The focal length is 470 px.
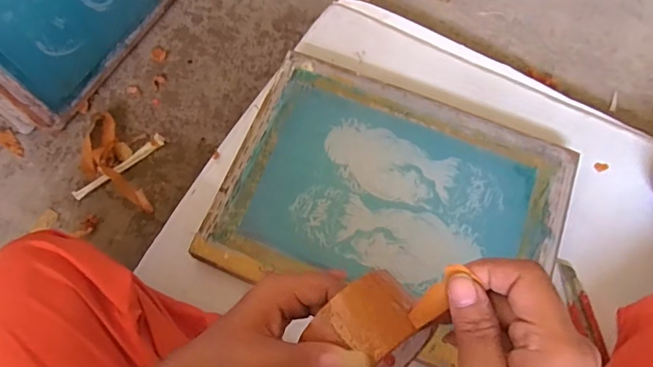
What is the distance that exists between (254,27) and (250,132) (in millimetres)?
286

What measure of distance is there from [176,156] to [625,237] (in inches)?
26.82

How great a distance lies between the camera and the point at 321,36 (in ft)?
2.569

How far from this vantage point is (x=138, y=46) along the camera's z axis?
82.0 centimetres

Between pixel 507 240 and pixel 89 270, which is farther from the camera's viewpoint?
pixel 507 240

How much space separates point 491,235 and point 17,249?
58.8cm

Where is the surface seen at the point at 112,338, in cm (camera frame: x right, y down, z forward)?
(-22.3, 16.1, 47.2)

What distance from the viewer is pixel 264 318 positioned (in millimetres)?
330

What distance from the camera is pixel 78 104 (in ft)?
2.485

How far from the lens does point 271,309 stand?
0.332 metres

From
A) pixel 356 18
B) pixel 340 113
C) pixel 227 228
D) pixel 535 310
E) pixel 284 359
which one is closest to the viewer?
pixel 535 310

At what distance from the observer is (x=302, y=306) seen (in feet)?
1.097

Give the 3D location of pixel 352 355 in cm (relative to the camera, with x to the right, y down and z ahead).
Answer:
(1.4, 10.4, 29.4)

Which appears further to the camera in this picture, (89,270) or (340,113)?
(340,113)

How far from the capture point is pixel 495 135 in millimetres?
705

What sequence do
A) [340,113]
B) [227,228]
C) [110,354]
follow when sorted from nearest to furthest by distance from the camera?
[110,354] → [227,228] → [340,113]

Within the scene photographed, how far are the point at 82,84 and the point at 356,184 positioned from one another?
497 mm

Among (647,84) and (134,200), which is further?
(647,84)

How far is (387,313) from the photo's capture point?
31.9 centimetres

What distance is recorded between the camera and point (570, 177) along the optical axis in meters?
0.693

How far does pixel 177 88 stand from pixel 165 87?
0.023 meters

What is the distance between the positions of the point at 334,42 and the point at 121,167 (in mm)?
415

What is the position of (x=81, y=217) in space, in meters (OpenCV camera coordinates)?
(-0.397, 0.055, 0.718)
